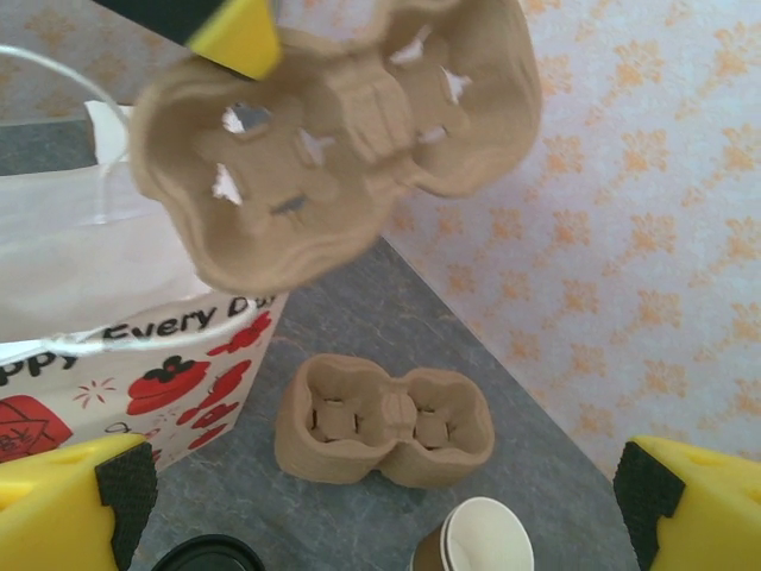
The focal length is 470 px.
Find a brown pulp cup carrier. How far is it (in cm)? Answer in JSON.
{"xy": [313, 208], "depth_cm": 23.6}
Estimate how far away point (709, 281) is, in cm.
52.0
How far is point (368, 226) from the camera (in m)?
0.223
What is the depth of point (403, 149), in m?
0.222
